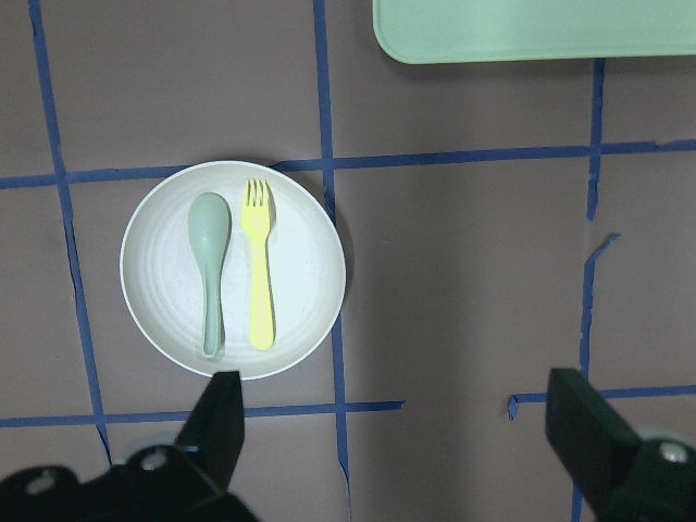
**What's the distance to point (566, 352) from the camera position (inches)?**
About 19.6 in.

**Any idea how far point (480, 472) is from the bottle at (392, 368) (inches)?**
The camera can't see the bottle from here.

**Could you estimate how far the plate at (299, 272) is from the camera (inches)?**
About 18.7 in.

